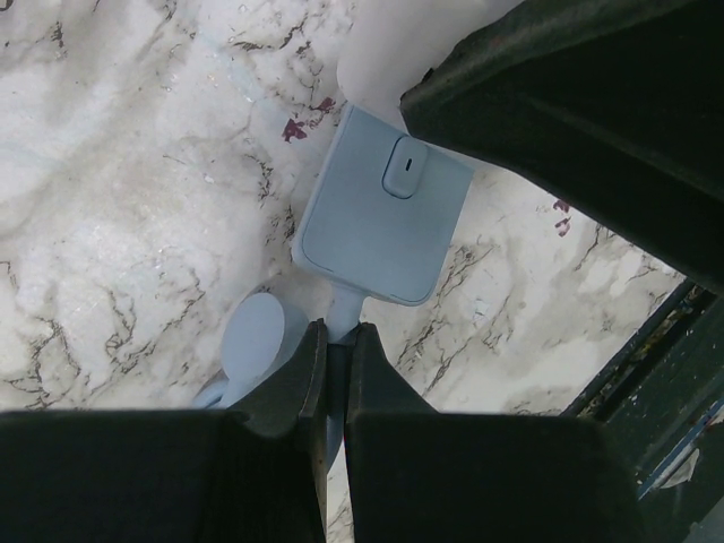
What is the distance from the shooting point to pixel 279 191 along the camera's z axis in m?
0.184

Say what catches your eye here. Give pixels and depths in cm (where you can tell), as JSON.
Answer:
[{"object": "pale blue cord", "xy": [343, 308]}, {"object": "blue plastic socket strip", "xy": [379, 226], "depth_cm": 12.7}]

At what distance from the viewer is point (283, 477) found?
0.054m

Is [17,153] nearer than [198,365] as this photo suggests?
Yes

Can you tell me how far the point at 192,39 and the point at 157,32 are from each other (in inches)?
0.47

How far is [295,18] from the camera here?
0.171 metres

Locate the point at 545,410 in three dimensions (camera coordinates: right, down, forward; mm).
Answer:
(101, 75, 248)

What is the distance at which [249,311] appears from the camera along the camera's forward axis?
6.92 inches

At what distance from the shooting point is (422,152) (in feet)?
0.417

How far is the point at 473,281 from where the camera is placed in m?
0.217

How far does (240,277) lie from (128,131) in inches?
2.73

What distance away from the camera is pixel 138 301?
0.585ft

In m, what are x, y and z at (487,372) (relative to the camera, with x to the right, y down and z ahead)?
(0.063, 0.050, 0.231)

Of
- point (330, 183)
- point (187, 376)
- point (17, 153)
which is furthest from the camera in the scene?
point (187, 376)

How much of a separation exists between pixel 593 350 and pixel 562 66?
21.9 cm

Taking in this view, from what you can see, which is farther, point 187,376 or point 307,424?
point 187,376

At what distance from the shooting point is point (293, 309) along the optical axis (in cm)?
16.7
